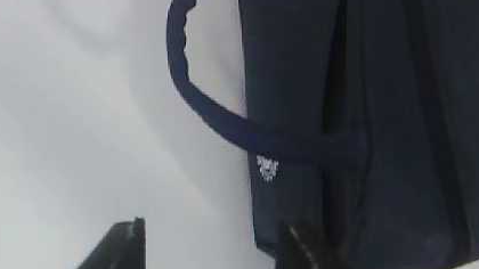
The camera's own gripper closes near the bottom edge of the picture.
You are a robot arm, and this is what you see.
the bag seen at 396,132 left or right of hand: right
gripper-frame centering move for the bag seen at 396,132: 9.1 cm right, 3.3 cm down
